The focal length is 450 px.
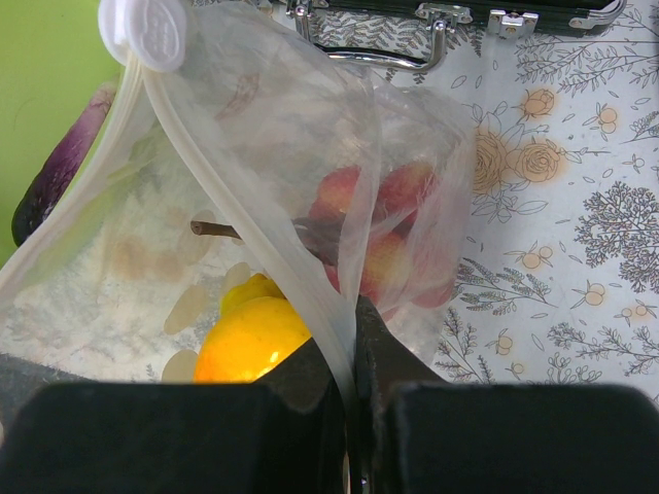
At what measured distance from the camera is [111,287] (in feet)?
1.270

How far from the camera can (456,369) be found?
0.313 meters

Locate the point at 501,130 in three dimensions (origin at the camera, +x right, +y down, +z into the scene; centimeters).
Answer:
(11.8, -8.0, 29.8)

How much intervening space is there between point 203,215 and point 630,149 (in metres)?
0.310

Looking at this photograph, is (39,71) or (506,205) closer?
(506,205)

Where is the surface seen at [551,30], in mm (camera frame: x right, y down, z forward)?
(140, -137, 271)

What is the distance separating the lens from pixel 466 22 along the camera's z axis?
275mm

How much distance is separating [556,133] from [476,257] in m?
0.099

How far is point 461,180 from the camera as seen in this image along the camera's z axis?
0.292m

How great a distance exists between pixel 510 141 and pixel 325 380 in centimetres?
26.6

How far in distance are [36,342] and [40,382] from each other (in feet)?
0.121

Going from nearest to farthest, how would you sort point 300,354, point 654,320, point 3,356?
point 300,354, point 654,320, point 3,356

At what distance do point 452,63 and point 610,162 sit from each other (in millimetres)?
124

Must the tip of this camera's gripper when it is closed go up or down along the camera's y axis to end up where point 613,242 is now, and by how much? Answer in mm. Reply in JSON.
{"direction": "up", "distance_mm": 23}

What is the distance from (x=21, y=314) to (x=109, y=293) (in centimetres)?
9.7

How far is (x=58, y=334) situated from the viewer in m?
0.405

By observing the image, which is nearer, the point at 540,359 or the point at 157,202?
the point at 540,359

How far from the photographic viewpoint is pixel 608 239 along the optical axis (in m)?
0.283

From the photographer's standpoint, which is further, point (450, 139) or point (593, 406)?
point (450, 139)

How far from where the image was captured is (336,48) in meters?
0.321

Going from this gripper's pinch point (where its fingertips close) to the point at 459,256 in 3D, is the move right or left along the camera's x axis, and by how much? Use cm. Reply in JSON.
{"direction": "right", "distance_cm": 8.3}

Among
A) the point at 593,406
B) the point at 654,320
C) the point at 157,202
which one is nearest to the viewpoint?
the point at 593,406

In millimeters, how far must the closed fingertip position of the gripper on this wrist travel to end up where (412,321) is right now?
176

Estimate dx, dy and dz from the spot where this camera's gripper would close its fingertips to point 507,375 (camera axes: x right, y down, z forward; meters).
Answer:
(0.116, 0.070, 0.155)

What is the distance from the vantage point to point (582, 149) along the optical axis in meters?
0.285

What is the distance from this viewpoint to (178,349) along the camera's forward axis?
0.373m

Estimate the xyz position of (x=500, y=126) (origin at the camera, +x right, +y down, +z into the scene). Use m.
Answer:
(0.117, -0.083, 0.298)
